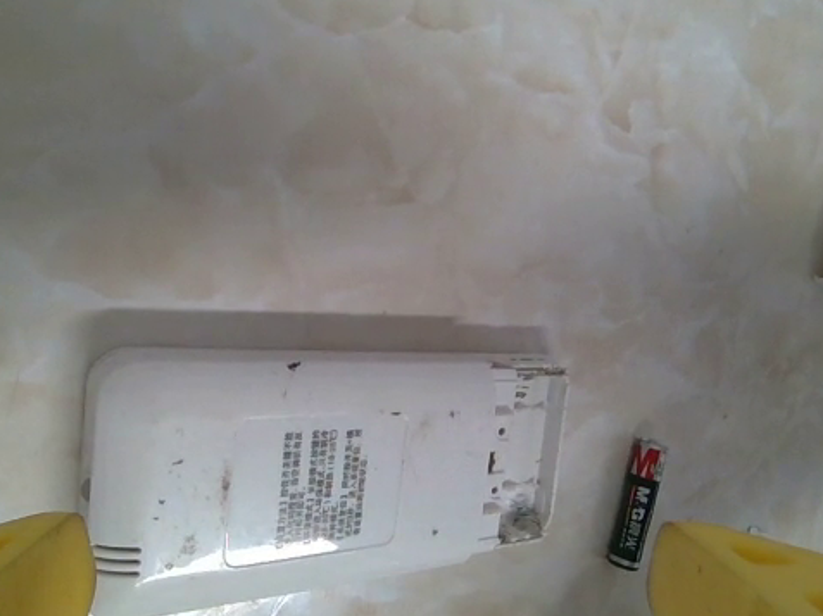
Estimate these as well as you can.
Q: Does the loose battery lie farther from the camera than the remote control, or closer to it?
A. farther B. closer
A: A.
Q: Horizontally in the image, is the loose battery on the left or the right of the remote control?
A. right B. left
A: A.
